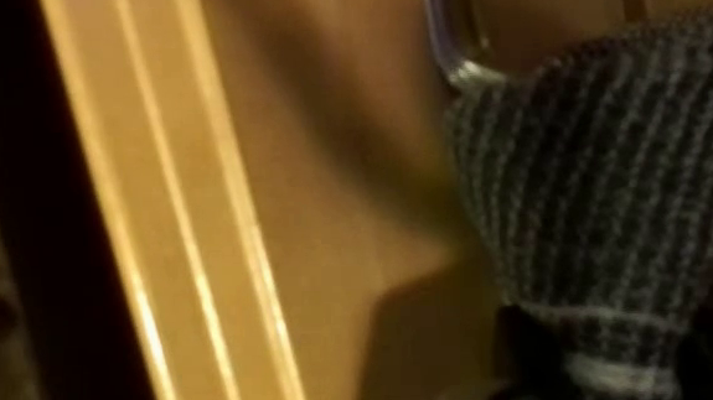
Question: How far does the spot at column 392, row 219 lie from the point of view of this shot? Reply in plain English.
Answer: Seen from the camera, the spot at column 392, row 219 lies at a depth of 178mm.

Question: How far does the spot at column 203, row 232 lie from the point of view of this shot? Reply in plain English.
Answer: Seen from the camera, the spot at column 203, row 232 lies at a depth of 154mm.

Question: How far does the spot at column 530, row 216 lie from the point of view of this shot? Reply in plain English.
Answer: Seen from the camera, the spot at column 530, row 216 lies at a depth of 156mm.

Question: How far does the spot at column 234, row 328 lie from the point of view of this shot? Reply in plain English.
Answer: Seen from the camera, the spot at column 234, row 328 lies at a depth of 158mm.

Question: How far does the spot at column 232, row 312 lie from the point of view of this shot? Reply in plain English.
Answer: Seen from the camera, the spot at column 232, row 312 lies at a depth of 158mm.

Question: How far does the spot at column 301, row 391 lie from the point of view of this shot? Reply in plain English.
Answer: Seen from the camera, the spot at column 301, row 391 lies at a depth of 166mm.

